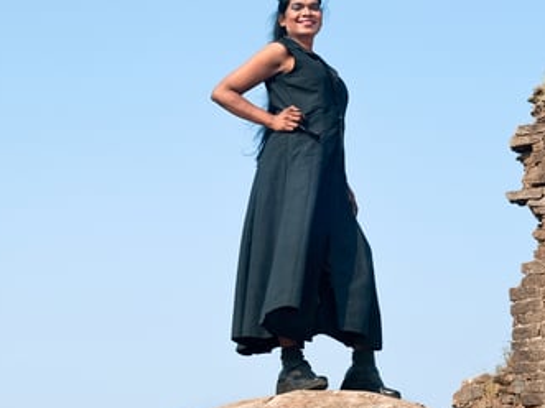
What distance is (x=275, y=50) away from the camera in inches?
245

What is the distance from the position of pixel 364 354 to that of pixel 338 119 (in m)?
0.93

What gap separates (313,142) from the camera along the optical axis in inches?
242

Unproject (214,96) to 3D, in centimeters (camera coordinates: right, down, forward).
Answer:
(-22, -42, 619)

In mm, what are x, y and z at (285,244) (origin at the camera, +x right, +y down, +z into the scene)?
(49, 149, 5923)

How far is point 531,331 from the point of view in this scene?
649 inches

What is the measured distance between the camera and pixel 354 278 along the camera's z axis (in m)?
6.04

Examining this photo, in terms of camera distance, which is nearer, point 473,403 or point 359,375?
point 359,375

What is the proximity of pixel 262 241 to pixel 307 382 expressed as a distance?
579mm

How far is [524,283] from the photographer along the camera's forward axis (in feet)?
54.9

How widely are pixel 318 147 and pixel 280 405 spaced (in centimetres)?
107

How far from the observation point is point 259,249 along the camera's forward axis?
238 inches

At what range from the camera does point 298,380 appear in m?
5.88

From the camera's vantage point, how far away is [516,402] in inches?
649

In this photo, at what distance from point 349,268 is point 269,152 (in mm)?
561

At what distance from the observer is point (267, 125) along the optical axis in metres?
6.16

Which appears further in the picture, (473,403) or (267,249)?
(473,403)

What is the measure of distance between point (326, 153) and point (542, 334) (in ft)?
35.0

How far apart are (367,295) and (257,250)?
0.45 meters

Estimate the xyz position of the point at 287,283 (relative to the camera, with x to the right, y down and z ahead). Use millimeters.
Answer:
(54, 291, 5839)

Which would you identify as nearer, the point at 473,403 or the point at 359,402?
the point at 359,402
